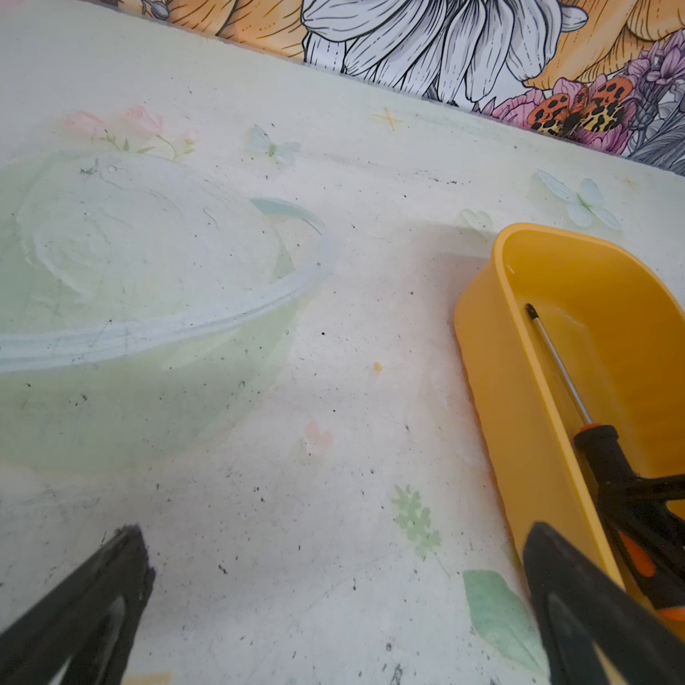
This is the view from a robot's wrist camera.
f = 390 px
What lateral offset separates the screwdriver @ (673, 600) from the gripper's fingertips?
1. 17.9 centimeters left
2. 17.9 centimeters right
2
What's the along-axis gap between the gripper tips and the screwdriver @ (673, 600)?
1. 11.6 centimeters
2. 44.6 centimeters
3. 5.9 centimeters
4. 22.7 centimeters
3
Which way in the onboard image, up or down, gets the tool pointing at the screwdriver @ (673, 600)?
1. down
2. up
1
